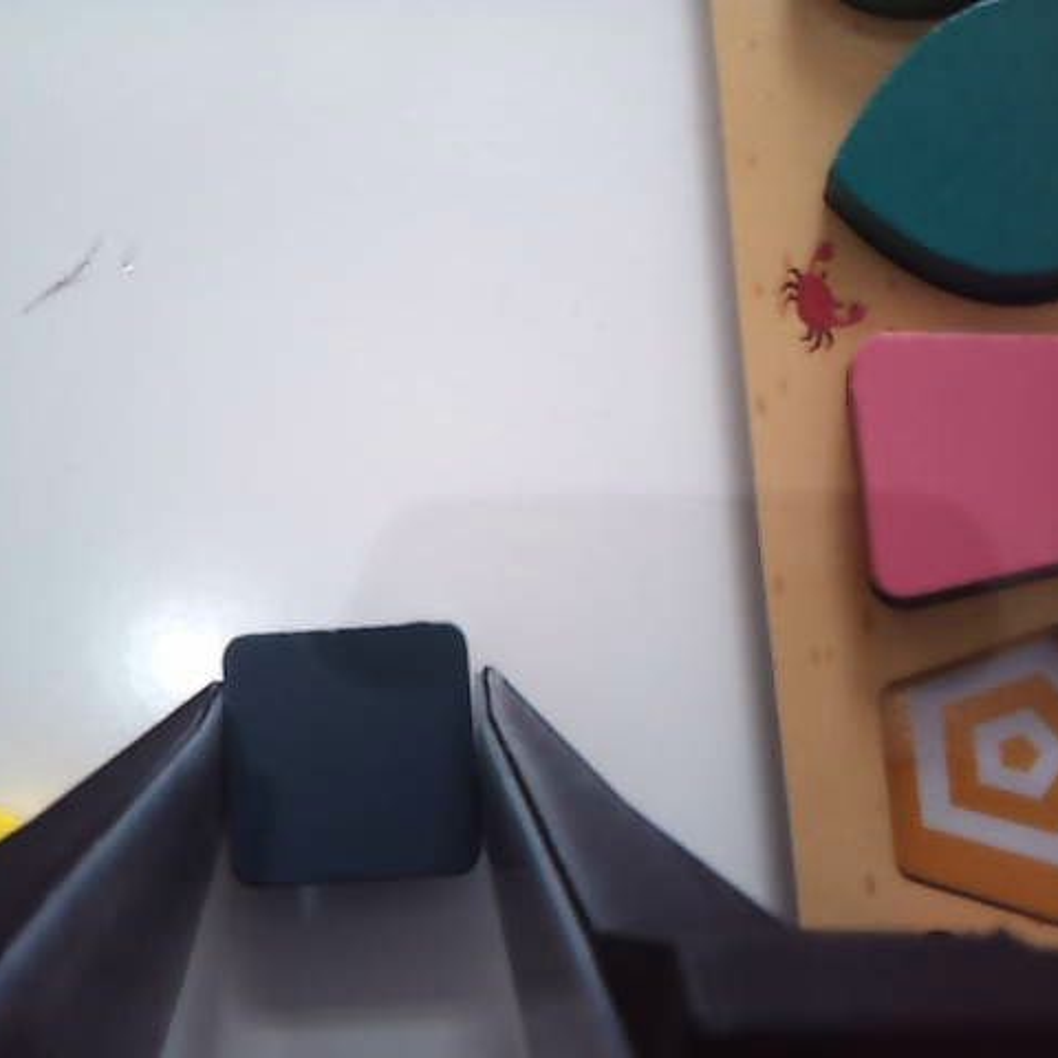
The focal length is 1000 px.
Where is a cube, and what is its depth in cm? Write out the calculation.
Pixel: (351, 748)
Opposite edges: (341, 628), (357, 879)
Apparent size = √((357 − 341)² + (879 − 628)²) = 252 px
True size ≈ 2.9 cm
Depth = focal length × true size ÷ apparent size = 1000 × 2.9 ÷ 252 = 11.5 cm
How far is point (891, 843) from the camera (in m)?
0.121
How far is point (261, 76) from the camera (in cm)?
14.0
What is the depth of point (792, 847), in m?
0.125
